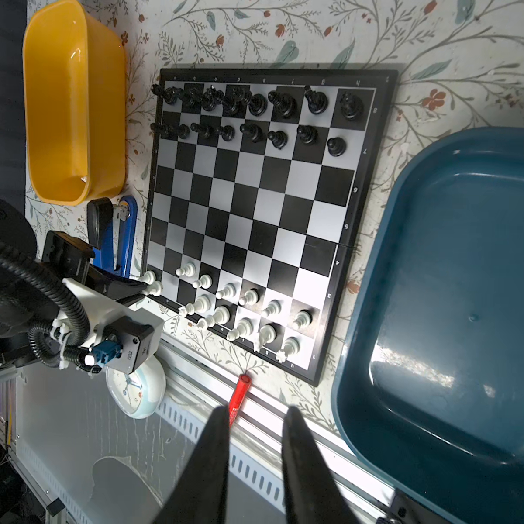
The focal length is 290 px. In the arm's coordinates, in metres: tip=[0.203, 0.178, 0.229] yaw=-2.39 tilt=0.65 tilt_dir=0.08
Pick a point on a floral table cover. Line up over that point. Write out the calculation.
Floral table cover: at (488, 59)
Spot straight below the gripper: (356, 310)
Error right in the picture: about 0.082 m
Error up in the picture: about 0.180 m
Picture right, in the arm's axes = (cos(yaw), sin(yaw)) = (cos(-2.39), sin(-2.39)) = (-0.731, -0.683)
Picture up, in the arm's axes = (-sin(yaw), cos(yaw)) = (0.683, -0.731)
Move = error right * picture right + error up * picture up = 0.082 * (-0.731, -0.683) + 0.180 * (0.683, -0.731) = (0.063, -0.188) m
Goal = tip + move = (0.203, 0.178) + (0.063, -0.188) = (0.266, -0.010) m
Distance to move = sqrt(0.063^2 + (-0.188)^2) = 0.198 m
Lined up before moving (within 0.02 m)? 0.198 >= 0.02, so no
